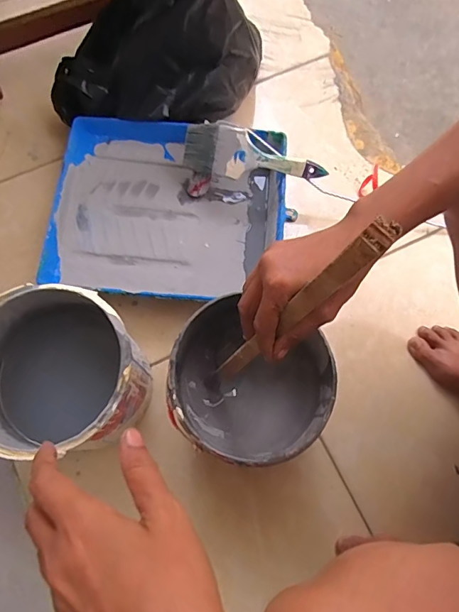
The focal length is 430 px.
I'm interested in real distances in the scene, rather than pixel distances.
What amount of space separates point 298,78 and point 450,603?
811mm

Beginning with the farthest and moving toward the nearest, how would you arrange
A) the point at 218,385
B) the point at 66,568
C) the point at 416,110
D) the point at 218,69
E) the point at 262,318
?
the point at 416,110 > the point at 218,69 > the point at 218,385 > the point at 262,318 > the point at 66,568

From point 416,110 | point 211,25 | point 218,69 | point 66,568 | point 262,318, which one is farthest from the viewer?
point 416,110

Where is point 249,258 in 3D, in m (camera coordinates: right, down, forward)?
(0.033, -0.078, 0.698)

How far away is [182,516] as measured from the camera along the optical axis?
8.49 inches

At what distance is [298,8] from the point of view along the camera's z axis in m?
0.862

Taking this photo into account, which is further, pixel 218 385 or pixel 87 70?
pixel 87 70

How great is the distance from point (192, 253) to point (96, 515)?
1.639 ft

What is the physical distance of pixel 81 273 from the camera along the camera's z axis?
0.648 metres

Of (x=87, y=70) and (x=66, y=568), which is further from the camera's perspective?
(x=87, y=70)

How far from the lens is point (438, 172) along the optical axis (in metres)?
0.316

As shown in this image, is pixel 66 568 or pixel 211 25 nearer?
pixel 66 568

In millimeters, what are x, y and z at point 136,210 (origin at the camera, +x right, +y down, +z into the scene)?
(-148, -152, 686)

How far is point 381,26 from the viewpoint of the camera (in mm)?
1023

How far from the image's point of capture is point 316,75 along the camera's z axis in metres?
0.806

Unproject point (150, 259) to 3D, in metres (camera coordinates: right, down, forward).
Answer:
(-0.122, -0.072, 0.664)

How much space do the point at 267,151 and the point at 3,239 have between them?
454 mm

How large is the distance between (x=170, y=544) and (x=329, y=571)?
0.174 metres

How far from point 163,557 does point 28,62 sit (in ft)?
2.962

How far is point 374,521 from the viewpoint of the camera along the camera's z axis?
0.587 metres

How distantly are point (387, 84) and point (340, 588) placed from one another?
101.5cm

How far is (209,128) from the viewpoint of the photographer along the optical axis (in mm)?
622

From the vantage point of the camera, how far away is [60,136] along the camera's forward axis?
77.2 cm
